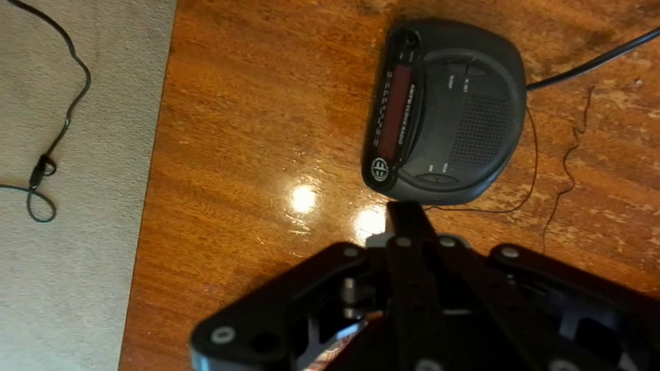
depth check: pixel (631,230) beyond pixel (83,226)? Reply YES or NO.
NO

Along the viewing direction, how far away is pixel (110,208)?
128.1 centimetres

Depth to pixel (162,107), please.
32.5 centimetres

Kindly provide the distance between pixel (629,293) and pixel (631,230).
30.7 centimetres

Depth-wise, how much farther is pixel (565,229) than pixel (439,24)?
8.3 centimetres

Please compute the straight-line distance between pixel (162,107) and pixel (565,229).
37.4 centimetres

